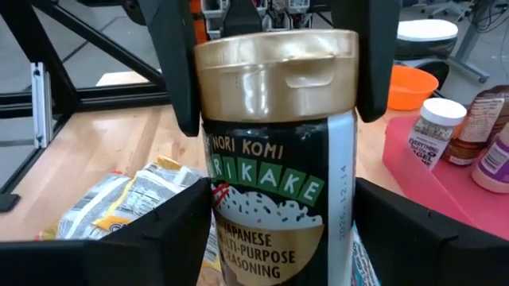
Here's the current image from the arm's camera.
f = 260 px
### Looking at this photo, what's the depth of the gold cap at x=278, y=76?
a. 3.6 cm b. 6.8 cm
b

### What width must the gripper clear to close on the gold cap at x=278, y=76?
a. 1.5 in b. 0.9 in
b

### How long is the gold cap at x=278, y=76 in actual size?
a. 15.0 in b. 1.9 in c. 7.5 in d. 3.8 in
b

